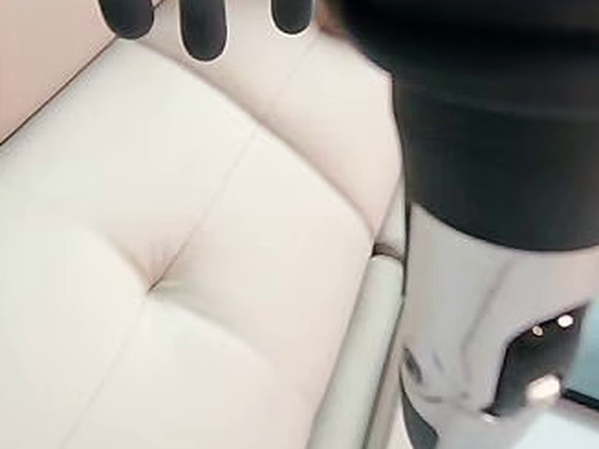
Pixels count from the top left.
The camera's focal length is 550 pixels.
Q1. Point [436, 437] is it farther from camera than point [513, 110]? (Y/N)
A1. Y

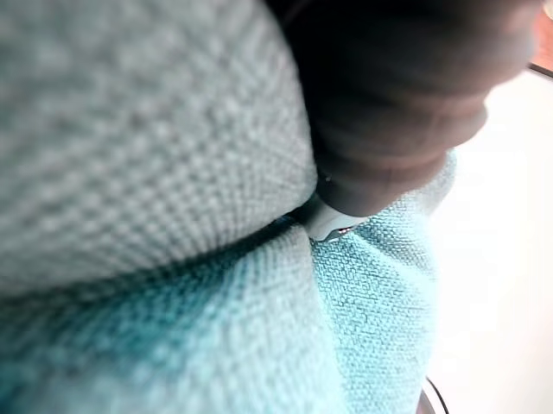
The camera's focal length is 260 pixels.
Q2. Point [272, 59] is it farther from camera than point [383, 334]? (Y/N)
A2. N

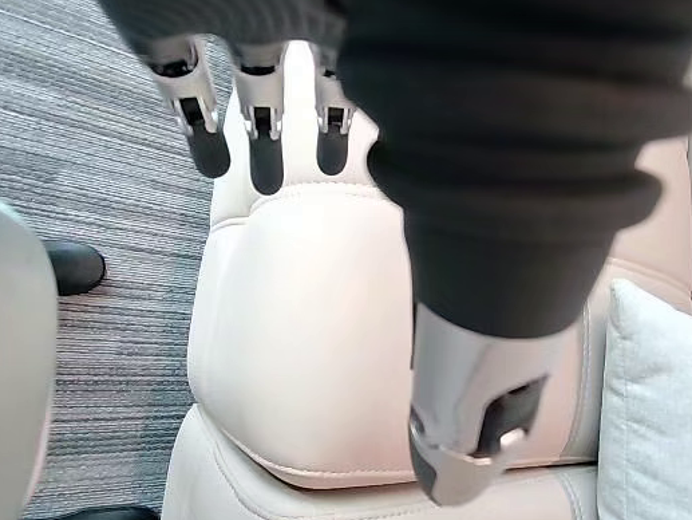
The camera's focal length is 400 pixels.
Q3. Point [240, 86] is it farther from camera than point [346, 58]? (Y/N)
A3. Y

